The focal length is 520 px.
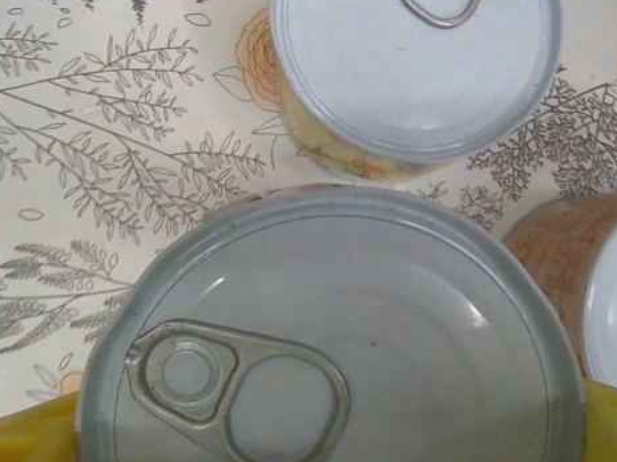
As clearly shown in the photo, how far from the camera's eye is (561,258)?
0.142 meters

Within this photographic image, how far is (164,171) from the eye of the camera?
7.25 inches

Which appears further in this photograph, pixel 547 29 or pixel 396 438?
pixel 547 29

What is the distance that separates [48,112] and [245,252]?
5.59 inches

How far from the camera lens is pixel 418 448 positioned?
0.075m

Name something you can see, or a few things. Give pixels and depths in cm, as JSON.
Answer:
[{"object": "gripped can", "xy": [334, 380], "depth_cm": 7.5}]

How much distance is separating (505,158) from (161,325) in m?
0.154

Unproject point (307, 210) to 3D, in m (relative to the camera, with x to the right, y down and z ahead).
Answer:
(0.000, -0.003, 0.076)

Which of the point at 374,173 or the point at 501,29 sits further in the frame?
the point at 374,173

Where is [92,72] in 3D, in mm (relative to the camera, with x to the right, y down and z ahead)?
(-76, -56, 184)

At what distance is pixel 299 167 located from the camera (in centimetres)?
18.6

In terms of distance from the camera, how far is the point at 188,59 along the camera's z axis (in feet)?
0.607

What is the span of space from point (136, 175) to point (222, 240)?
120 mm

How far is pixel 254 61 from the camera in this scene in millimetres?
186

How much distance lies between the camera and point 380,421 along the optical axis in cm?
7.5

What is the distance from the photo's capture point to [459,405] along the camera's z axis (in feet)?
0.248

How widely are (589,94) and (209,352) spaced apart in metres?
0.182

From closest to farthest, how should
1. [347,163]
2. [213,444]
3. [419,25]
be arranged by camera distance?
[213,444]
[419,25]
[347,163]
